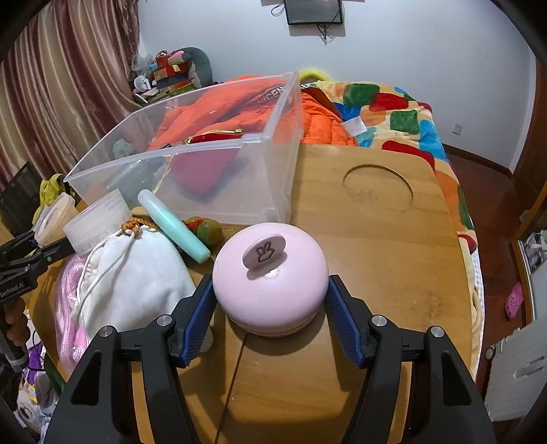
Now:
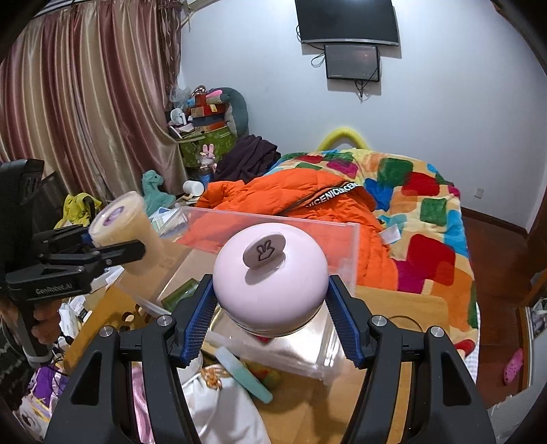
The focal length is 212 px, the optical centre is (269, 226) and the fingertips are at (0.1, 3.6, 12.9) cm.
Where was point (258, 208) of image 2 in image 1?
[208, 108]
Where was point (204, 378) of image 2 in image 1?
[122, 229]
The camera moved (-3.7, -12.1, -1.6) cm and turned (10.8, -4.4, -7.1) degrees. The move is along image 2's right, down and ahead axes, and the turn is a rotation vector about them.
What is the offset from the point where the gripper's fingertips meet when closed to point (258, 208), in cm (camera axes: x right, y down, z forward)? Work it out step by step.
Same point in image 1: (208, 108)
Lens distortion: too large to triangulate
Estimated depth ≈ 37.4 cm
Right of the camera = (x − centre x) × depth / focal length = (258 − 269) × 37.4 / 212 = -1.9 cm
Down from the camera = (y − centre y) × depth / focal length = (208 − 226) × 37.4 / 212 = -3.2 cm
Offset = (right, down, depth) − fingertips = (-1.9, -3.2, 37.4) − (0.1, 3.6, 12.9) = (-2.0, -6.8, 24.5) cm
Is that point where the fingertips would close? no
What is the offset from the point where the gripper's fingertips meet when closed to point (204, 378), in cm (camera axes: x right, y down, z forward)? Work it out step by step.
Same point in image 1: (122, 229)
Lens distortion: too large to triangulate
Estimated depth ≈ 14.4 cm
Right of the camera ≈ -5.7 cm
Down from the camera ≈ 13.4 cm
Offset = (right, down, depth) − fingertips = (-5.7, 13.4, 14.4) − (0.1, 3.6, 12.9) = (-5.8, 9.8, 1.5) cm
Is that point where the fingertips would close? no
